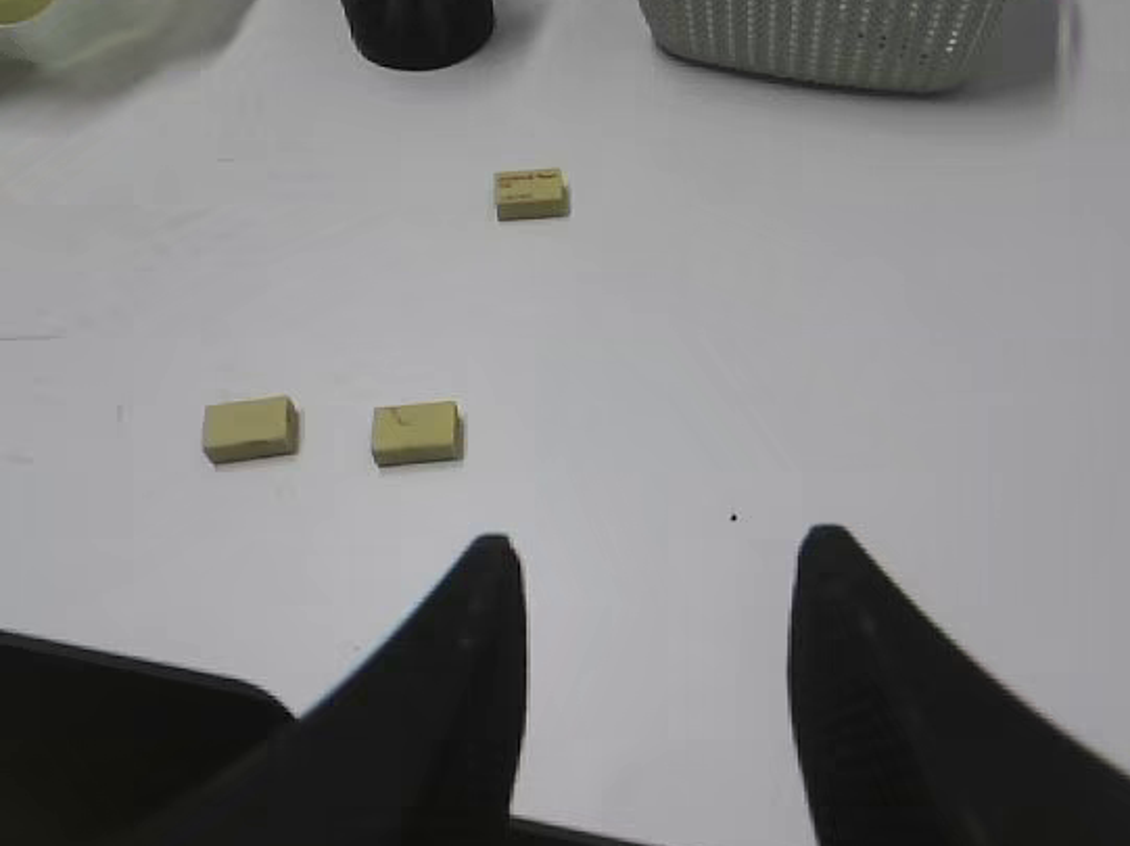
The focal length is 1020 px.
[request] How wide should I open the fingers to get around the eraser at [253, 429]? [inches]
[reply] 0.9 inches
[request] how far between the eraser at [253, 429] and the basket at [836, 1]
A) 12.2 inches
B) 19.5 inches
C) 7.6 inches
[reply] A
